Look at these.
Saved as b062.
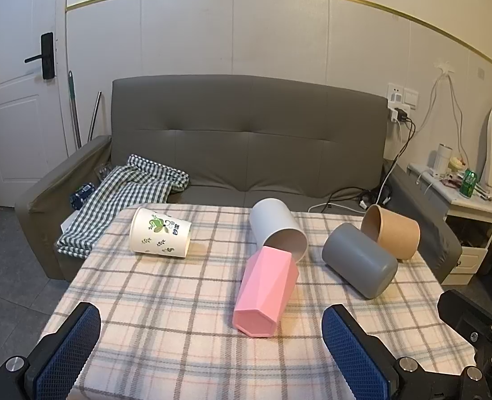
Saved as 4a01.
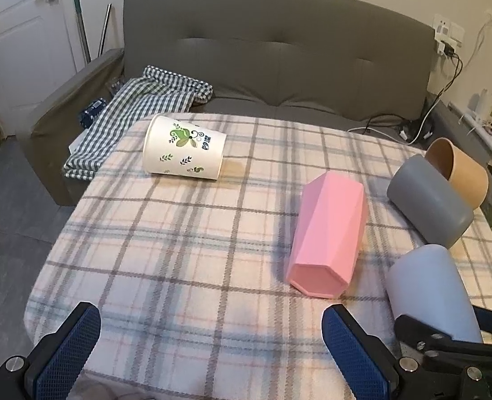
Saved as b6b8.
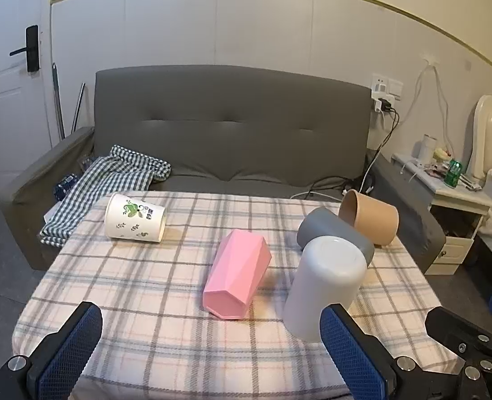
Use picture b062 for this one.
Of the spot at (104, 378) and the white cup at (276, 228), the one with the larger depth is the white cup at (276, 228).
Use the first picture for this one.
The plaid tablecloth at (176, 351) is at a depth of 10.0 in.
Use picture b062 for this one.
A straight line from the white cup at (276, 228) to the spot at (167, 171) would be 31.1 in long.
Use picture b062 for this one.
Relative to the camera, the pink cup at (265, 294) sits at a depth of 10.9 in.
